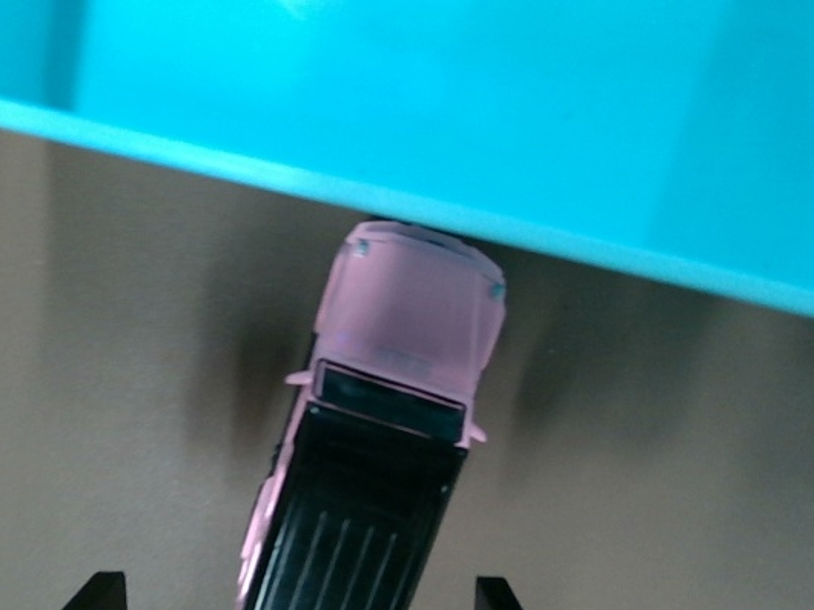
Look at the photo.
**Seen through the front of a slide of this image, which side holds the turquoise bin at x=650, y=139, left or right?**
right

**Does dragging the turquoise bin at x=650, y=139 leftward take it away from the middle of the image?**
no

